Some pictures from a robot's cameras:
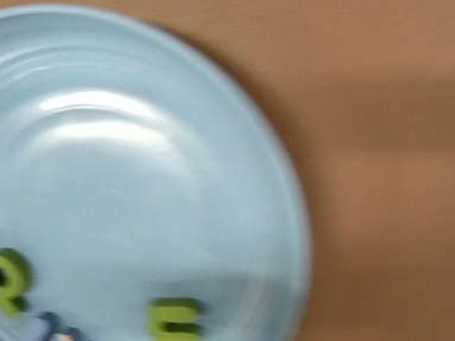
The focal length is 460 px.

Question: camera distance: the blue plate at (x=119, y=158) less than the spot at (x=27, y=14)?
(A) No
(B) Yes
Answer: (A) No

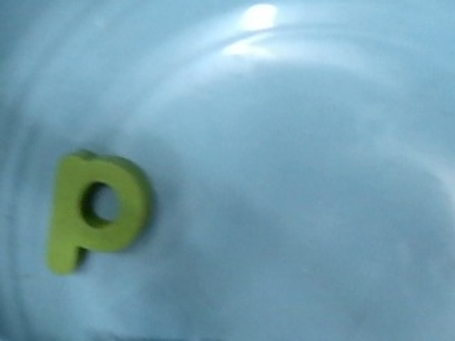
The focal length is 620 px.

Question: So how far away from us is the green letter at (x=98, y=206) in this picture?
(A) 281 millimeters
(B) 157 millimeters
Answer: (B) 157 millimeters

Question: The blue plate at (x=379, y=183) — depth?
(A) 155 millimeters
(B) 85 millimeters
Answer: (A) 155 millimeters

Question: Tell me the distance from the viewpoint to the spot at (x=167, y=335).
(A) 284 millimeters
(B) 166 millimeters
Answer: (B) 166 millimeters

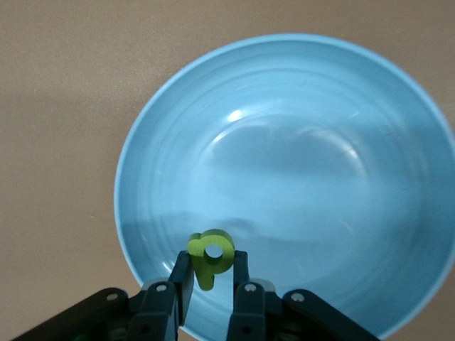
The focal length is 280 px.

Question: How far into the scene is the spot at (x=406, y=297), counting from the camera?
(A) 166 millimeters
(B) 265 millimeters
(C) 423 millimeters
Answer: (A) 166 millimeters

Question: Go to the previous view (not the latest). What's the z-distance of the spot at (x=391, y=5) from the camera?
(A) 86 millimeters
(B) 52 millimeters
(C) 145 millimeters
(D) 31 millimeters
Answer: (C) 145 millimeters

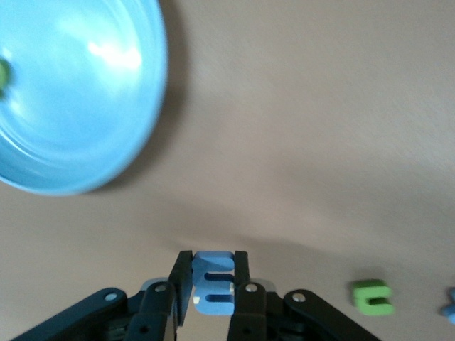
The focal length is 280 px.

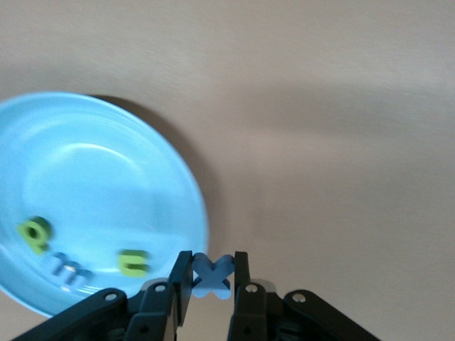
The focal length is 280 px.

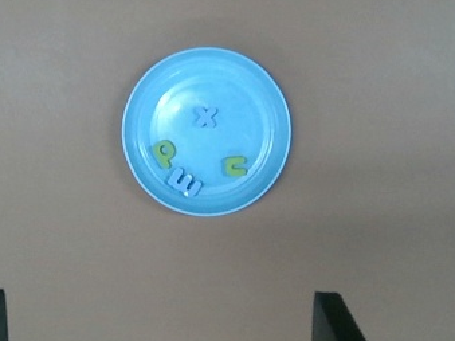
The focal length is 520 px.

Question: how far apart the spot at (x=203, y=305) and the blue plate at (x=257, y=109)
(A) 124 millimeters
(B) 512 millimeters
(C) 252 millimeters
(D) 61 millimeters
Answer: (C) 252 millimeters

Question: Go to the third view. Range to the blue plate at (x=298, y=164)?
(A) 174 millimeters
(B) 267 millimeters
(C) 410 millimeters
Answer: (A) 174 millimeters

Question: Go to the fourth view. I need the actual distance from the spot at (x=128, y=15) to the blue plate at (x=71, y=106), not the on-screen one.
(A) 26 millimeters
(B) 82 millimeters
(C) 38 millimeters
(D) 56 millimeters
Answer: (B) 82 millimeters

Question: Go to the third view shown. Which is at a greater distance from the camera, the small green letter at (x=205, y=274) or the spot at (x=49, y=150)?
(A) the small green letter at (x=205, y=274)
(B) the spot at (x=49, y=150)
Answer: (B) the spot at (x=49, y=150)

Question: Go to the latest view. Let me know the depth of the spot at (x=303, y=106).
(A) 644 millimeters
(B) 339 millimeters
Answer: (A) 644 millimeters

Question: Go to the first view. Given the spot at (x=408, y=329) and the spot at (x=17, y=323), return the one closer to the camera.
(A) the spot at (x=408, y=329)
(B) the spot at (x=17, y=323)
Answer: (A) the spot at (x=408, y=329)

